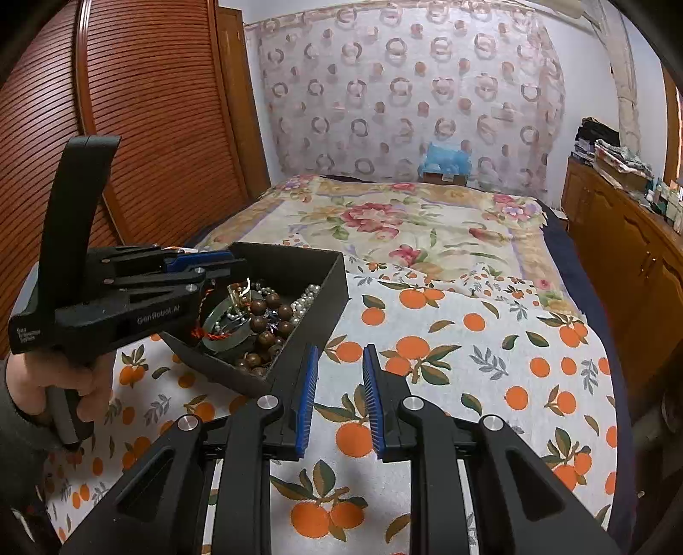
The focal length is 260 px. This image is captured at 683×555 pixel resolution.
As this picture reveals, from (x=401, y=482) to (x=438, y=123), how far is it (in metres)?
2.015

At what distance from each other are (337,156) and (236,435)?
7.125 feet

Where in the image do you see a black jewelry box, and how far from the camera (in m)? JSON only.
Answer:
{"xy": [316, 273], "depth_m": 0.244}

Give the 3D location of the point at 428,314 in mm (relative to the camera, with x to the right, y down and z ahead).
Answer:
(81, 24, 231)

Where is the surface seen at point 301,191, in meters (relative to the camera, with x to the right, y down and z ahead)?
(-0.200, -0.497, 1.275)

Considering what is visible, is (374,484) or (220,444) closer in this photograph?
(220,444)

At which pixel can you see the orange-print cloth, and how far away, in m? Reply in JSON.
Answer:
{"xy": [470, 363], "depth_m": 0.187}

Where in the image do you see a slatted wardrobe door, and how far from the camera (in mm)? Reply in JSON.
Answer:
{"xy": [162, 128], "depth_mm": 713}

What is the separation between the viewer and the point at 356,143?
181.8 cm

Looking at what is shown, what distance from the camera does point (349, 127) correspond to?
1746 millimetres

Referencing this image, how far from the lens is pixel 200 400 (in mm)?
188

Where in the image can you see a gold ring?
(239, 295)

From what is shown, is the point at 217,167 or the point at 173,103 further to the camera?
the point at 217,167

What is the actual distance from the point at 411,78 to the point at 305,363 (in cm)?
201.2

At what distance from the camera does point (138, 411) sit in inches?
6.94

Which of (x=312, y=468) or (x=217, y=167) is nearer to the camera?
(x=312, y=468)

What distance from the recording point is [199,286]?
5.33 inches

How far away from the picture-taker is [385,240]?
2.872ft

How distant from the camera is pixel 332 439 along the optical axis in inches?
6.26

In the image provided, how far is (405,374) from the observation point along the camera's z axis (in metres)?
0.191

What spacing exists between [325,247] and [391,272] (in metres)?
0.267

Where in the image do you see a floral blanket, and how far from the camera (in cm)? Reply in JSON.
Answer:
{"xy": [406, 226], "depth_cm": 93.9}
